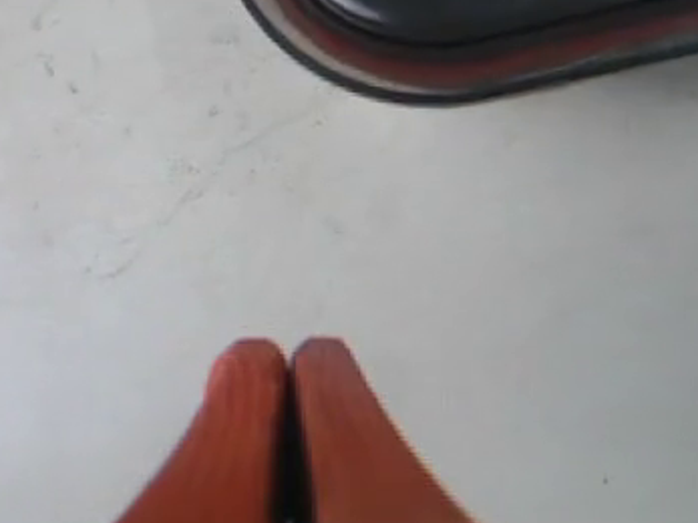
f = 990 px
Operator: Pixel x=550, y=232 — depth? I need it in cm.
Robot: 24.5 cm or so.
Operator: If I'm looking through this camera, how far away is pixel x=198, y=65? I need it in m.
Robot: Somewhere near 0.252 m.
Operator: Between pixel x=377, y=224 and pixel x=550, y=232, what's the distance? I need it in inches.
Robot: approx 1.6 in
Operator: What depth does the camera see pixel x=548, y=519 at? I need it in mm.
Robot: Looks like 244 mm.
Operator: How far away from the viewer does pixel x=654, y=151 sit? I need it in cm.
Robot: Depth: 24.4 cm.
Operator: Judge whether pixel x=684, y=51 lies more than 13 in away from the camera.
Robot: no
